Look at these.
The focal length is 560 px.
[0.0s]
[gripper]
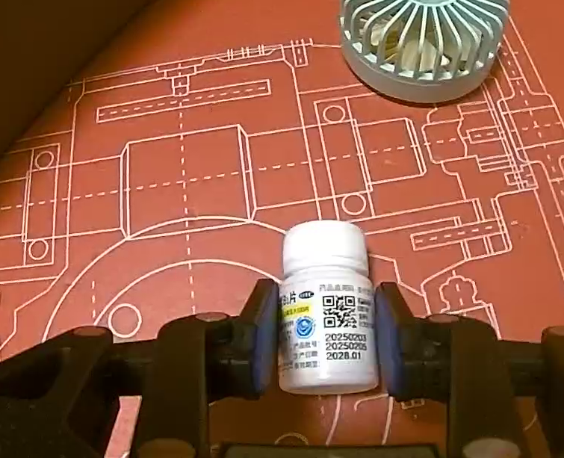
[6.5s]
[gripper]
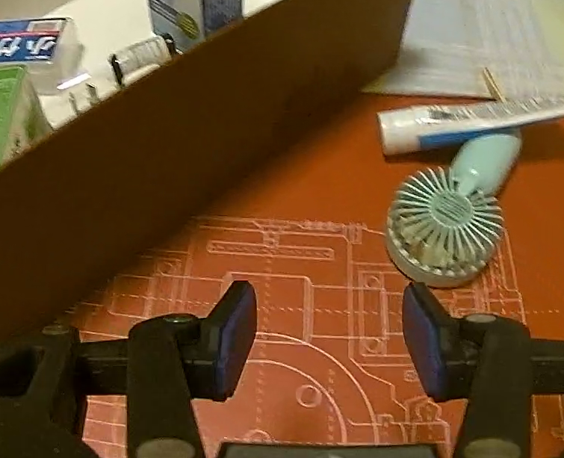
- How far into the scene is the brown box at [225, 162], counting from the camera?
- The camera is 0.314 metres from the brown box at [225, 162].
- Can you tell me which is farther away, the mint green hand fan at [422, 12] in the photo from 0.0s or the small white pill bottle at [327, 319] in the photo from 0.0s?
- Probably the mint green hand fan.
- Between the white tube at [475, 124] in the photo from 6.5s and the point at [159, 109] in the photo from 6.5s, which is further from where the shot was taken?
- Probably the white tube at [475, 124] in the photo from 6.5s.
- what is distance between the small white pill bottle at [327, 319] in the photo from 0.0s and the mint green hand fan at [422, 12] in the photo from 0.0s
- About 0.110 metres apart.
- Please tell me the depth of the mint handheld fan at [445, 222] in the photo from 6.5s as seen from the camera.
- Close to 0.289 metres.
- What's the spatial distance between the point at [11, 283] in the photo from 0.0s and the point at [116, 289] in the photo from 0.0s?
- My estimate is 0.042 metres.
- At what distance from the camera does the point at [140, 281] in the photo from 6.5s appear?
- Approximately 0.304 metres.
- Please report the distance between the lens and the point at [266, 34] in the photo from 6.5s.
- Roughly 0.260 metres.
